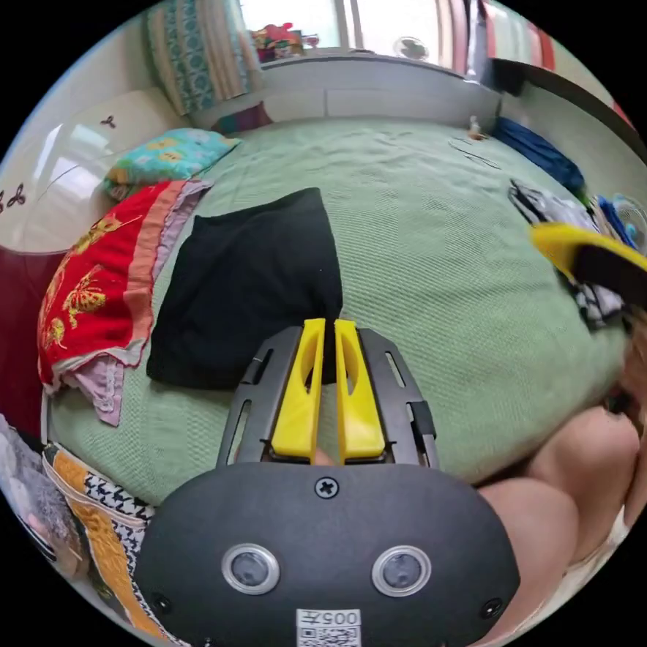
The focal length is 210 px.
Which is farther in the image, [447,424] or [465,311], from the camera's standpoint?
[465,311]

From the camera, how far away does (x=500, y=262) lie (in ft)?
0.88

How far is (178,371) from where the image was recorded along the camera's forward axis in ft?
0.74

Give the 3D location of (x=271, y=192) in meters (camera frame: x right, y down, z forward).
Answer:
(-0.126, -0.316, 0.435)

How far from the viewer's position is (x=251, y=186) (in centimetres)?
47.6

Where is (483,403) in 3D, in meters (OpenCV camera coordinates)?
(0.187, 0.092, 0.185)

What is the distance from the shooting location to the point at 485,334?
21.7cm

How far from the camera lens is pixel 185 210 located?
442mm

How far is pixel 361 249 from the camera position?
29.6 centimetres

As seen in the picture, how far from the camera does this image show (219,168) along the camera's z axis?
61.4 centimetres

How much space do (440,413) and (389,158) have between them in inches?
25.53

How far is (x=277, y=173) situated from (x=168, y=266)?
0.39 m

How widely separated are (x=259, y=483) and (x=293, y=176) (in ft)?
1.99

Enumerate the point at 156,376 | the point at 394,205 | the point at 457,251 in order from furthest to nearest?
the point at 394,205 > the point at 457,251 > the point at 156,376

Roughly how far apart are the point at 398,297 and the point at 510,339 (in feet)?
0.56

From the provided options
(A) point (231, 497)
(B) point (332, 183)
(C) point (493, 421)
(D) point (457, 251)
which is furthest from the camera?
(B) point (332, 183)

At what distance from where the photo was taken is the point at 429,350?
220 mm

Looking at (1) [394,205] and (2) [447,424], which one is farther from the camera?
(1) [394,205]

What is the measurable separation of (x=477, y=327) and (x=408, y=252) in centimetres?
14.7

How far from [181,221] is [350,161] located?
0.48m

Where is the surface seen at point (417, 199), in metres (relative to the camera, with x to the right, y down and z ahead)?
(0.188, -0.254, 0.350)

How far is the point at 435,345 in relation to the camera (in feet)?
0.72

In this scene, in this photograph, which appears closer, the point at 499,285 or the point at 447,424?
the point at 447,424
